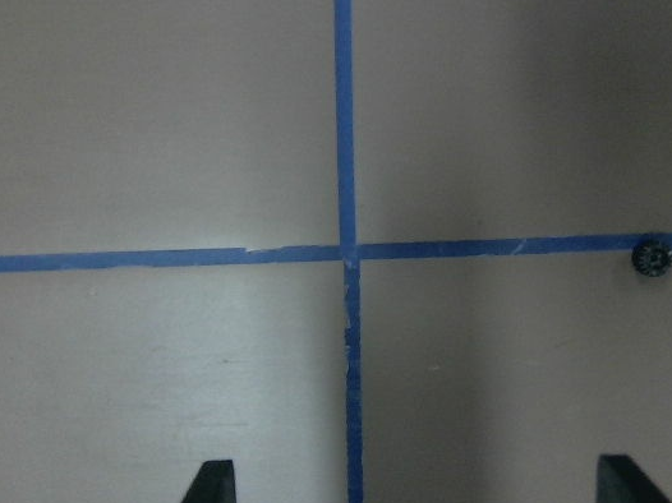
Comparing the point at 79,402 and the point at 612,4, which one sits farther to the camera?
the point at 79,402

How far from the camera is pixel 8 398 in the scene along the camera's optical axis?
376 millimetres

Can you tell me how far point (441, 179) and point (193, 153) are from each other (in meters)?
0.149

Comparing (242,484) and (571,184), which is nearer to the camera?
(571,184)

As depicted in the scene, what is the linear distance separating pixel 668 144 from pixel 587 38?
81 millimetres

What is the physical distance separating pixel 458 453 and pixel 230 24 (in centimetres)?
29.6

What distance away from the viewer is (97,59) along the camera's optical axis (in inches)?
13.93

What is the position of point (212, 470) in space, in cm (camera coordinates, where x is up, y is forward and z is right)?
(-5.1, 13.9, -2.9)

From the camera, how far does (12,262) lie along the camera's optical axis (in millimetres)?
367

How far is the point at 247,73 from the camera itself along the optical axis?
1.155ft

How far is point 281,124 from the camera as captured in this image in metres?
0.354

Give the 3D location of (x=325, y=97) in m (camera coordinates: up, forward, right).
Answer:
(0.091, 0.352, -0.006)

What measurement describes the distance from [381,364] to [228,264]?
11.3 cm

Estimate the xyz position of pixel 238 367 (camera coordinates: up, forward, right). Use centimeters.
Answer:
(-7.2, 37.0, -6.0)

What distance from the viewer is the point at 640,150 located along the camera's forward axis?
35.0 cm

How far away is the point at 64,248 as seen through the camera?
36.5 cm

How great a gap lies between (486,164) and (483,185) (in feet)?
0.043

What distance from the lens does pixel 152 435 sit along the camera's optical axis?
1.232 feet

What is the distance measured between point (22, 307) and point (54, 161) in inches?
3.58

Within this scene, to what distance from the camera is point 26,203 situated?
1.192 ft
